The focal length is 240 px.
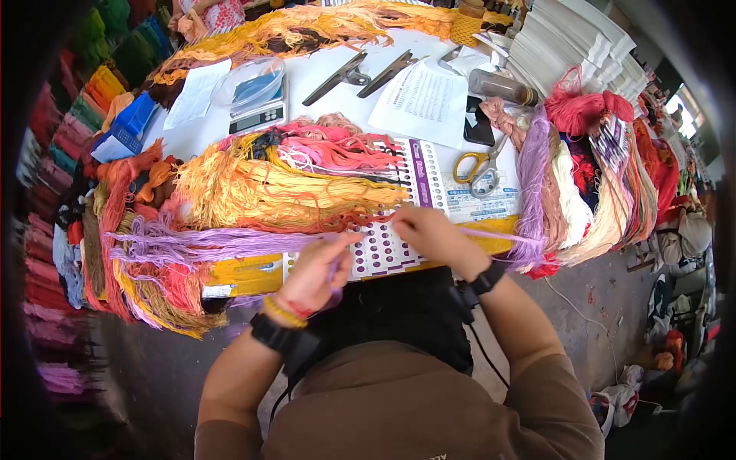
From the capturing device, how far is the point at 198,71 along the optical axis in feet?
1.787

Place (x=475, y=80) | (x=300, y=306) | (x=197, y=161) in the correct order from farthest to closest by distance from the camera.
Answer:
1. (x=475, y=80)
2. (x=197, y=161)
3. (x=300, y=306)

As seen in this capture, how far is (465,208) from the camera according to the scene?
0.425m

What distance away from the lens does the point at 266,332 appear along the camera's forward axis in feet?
0.805

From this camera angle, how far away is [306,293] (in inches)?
10.80

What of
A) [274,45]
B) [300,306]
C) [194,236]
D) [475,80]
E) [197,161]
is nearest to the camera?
[300,306]

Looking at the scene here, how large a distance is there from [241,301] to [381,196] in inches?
16.64

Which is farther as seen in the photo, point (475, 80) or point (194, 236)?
point (475, 80)

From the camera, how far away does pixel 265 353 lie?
236mm

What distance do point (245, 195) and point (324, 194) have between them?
0.145 m

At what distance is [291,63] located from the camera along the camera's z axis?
0.569 meters

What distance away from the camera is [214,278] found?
37.0cm

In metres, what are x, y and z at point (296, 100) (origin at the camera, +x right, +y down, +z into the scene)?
(-0.186, -0.331, 0.500)

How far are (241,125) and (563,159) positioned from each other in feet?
2.519

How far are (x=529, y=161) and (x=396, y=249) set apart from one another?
0.368m

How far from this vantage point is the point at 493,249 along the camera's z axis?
15.45 inches

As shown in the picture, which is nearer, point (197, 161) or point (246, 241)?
point (246, 241)

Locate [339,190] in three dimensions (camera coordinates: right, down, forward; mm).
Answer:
(-53, -73, 393)

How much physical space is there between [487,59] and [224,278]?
973 mm

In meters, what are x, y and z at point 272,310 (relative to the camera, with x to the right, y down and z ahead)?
(-0.118, 0.093, 0.256)

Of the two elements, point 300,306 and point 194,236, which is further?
point 194,236

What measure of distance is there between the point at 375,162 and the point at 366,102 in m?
0.190

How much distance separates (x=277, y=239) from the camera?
1.236 ft
